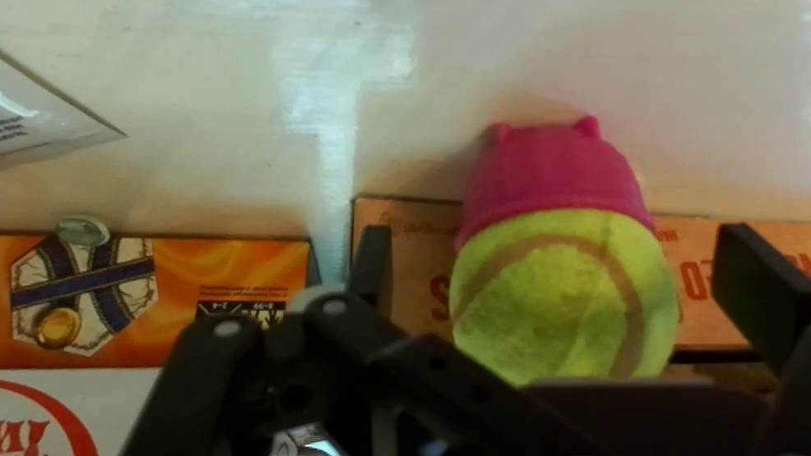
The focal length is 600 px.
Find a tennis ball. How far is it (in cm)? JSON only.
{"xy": [563, 297], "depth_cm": 14.9}
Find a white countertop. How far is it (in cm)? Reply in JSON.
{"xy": [228, 152], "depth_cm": 19.2}
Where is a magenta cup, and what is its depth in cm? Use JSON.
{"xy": [553, 169], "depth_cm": 16.3}
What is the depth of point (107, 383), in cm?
20.7
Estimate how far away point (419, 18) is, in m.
0.14
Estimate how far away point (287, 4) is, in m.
0.14
